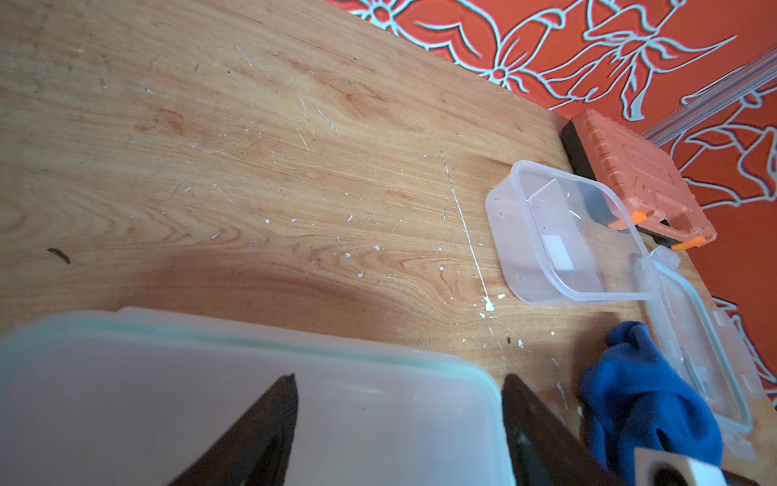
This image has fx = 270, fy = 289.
> Suppose a toy car drives from the blue cloth at pixel (646, 410) straight to the photo's left side. Does it have to cross the middle of the photo?
yes
> Suppose the picture were reflected as in a mirror. Where would the lid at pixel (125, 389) sit relative to the gripper, left or right?
right
> If this image were projected onto a see-through screen, is the blue cloth at pixel (646, 410) on the right or left for viewers on the projector's side?
right
